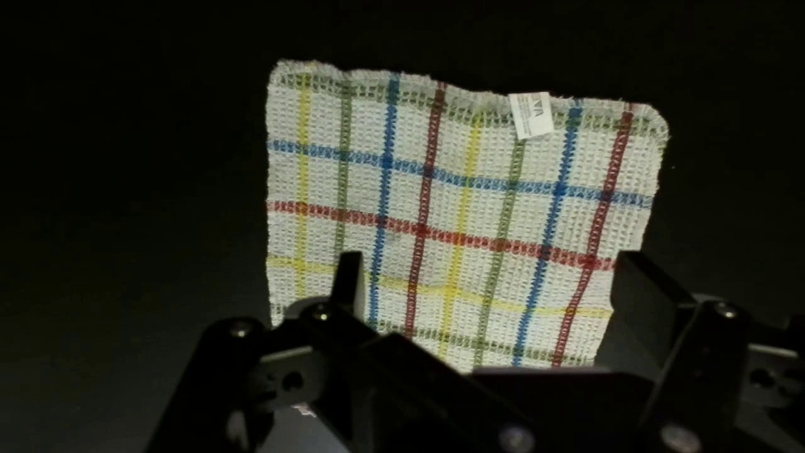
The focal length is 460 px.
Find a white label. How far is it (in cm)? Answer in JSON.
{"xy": [529, 102], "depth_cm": 27.5}
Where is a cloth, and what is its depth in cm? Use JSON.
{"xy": [490, 219], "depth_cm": 31.1}
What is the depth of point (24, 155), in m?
0.35
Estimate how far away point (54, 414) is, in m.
0.45
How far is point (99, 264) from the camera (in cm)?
37.4
